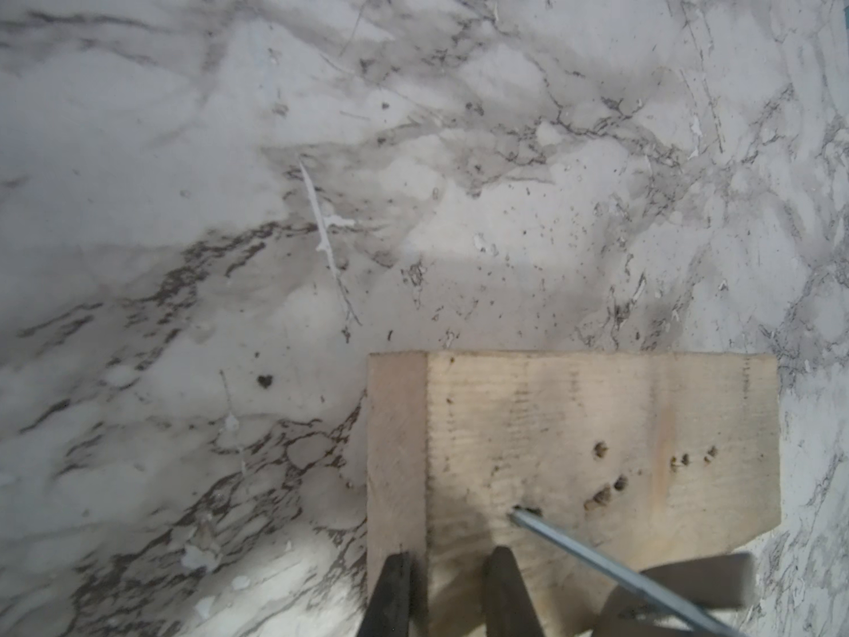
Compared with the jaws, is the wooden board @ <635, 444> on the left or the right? right
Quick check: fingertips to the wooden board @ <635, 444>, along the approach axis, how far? 2.5 cm
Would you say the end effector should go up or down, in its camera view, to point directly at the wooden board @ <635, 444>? up
